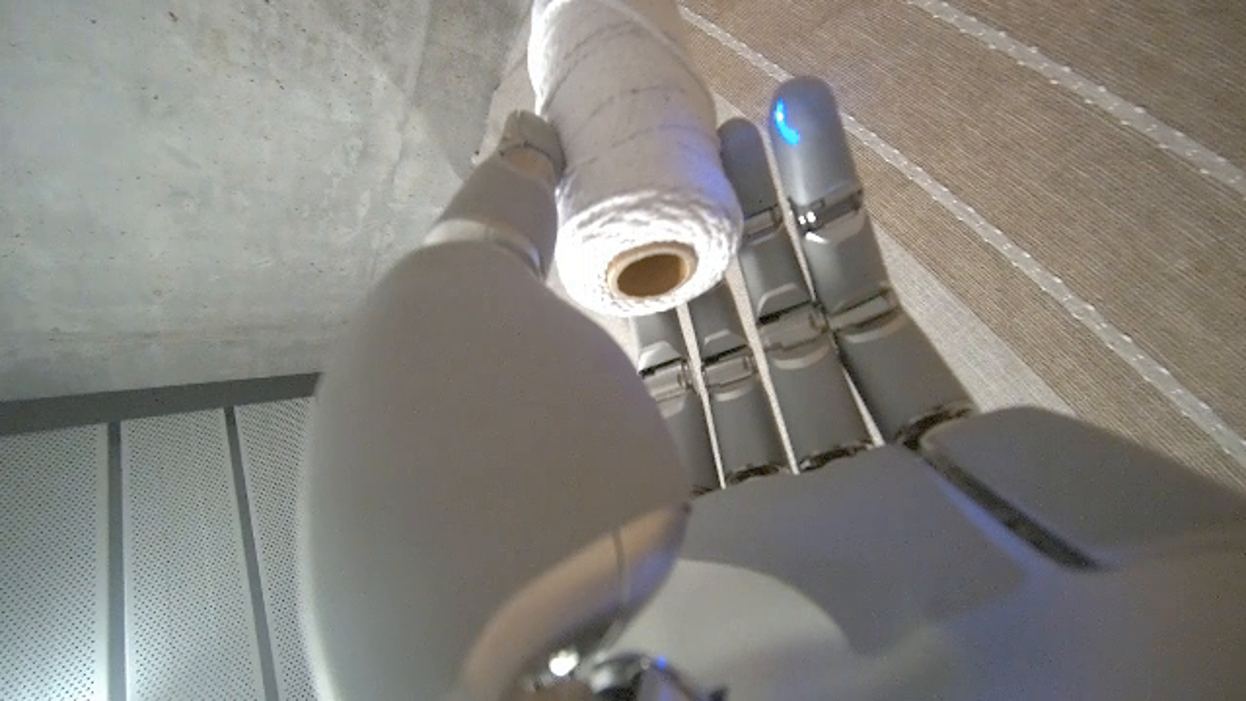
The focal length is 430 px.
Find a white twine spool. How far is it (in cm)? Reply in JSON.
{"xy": [647, 197], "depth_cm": 10.1}
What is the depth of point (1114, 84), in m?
0.336
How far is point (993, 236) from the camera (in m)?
0.390
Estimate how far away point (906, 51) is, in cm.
42.6
